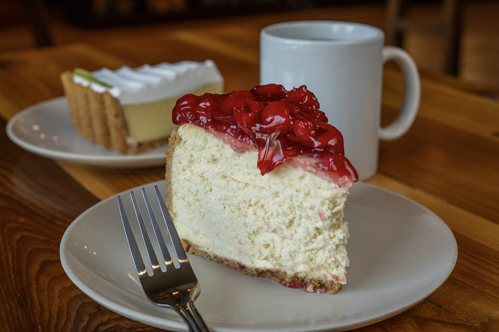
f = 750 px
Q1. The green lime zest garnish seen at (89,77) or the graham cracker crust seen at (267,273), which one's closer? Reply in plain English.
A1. Between the graham cracker crust seen at (267,273) and the green lime zest garnish seen at (89,77), the one that comes first in depth is the graham cracker crust.

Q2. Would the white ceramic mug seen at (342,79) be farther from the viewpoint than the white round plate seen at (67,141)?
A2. No

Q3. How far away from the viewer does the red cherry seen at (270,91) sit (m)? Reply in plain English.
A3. Relative to the camera, the red cherry seen at (270,91) sits at a depth of 0.455 meters.

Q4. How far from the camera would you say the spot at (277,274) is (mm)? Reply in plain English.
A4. The distance between the lens and the spot at (277,274) is 429 millimeters.

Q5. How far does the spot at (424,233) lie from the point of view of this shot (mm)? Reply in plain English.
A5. The distance between the lens and the spot at (424,233) is 443 millimeters.

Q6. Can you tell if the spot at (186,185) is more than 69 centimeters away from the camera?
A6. No

